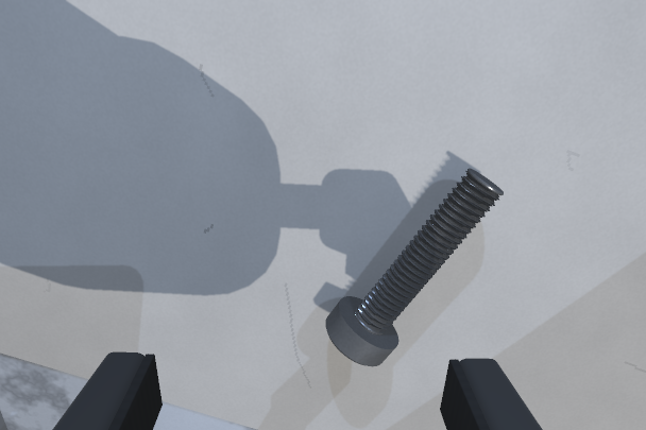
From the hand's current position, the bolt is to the right.
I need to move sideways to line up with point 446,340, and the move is 1.6 in to the right.
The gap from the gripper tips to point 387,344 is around 1.3 in.
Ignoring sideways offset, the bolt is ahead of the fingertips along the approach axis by 1.1 in.
